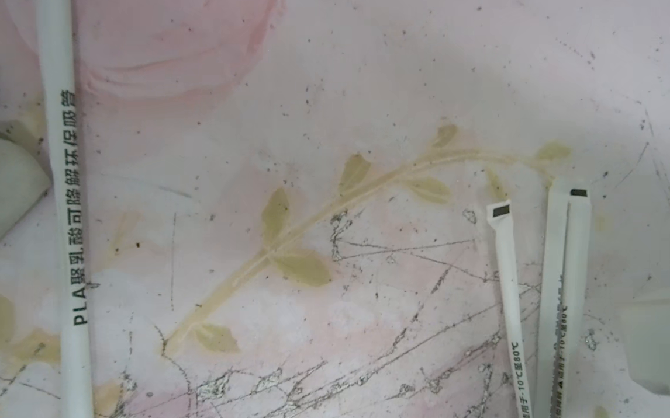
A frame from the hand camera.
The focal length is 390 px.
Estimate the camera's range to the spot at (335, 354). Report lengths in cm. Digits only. 19.5
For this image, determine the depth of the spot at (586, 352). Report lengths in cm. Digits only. 22.3
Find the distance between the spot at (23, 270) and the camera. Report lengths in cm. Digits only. 17.7
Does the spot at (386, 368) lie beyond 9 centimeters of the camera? Yes
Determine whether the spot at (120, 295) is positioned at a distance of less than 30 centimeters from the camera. Yes
